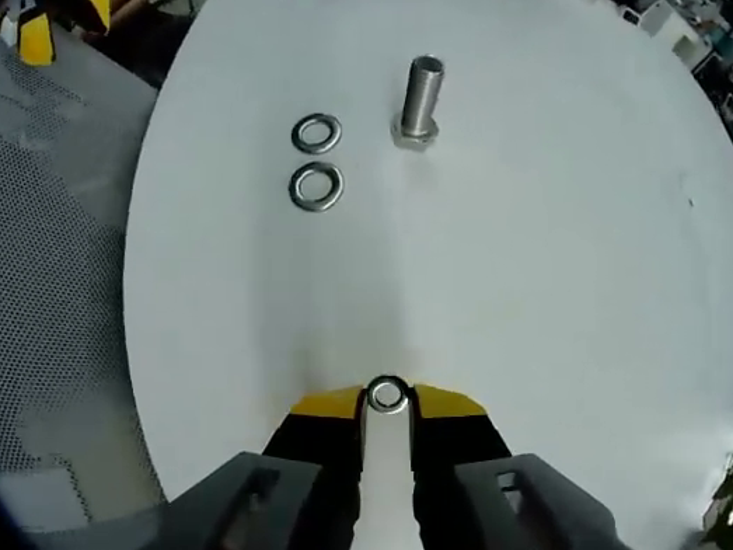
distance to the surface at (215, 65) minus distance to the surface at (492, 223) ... 3.5 cm
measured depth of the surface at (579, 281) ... 17.7 cm
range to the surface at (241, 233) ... 18.3 cm
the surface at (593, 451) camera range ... 15.2 cm
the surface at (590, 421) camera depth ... 15.7 cm
